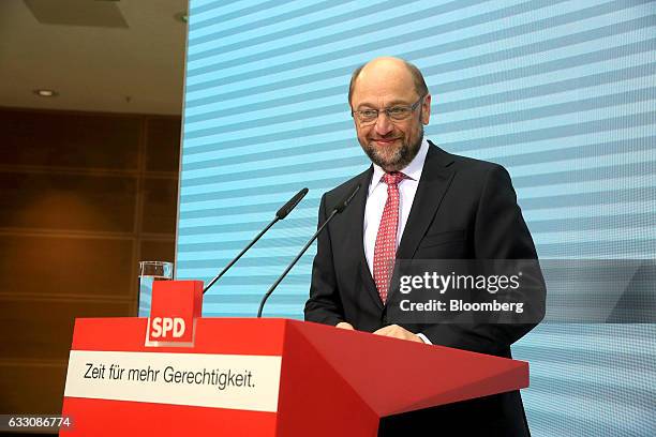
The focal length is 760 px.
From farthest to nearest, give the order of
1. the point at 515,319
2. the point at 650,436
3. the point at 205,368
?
the point at 650,436
the point at 515,319
the point at 205,368

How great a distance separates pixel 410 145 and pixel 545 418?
91 centimetres

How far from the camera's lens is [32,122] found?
6.97m

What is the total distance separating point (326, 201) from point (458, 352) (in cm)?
92

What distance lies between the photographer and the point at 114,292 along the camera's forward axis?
6.79 meters

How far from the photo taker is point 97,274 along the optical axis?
22.3ft

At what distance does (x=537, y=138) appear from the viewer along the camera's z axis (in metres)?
2.29

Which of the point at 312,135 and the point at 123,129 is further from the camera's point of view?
the point at 123,129

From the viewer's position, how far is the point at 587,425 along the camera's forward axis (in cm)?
207

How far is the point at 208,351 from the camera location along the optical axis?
1.03 metres

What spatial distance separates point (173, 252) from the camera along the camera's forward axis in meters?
6.83

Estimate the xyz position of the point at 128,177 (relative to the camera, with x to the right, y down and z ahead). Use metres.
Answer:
(-1.81, -0.37, 6.91)

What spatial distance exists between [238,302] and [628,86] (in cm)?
160

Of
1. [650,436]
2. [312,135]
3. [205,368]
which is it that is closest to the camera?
[205,368]

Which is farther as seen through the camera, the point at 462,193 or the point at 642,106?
the point at 642,106

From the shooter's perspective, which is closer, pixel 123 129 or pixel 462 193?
pixel 462 193

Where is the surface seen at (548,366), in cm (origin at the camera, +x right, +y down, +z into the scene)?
(63, 42, 218)

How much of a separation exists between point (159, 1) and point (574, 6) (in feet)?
10.4

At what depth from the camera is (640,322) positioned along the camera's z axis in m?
2.06

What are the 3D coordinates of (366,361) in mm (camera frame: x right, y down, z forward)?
(51, 192, 1027)

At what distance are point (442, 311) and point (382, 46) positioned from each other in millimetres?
1259

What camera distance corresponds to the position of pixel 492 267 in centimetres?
166

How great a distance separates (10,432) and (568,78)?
6132 millimetres
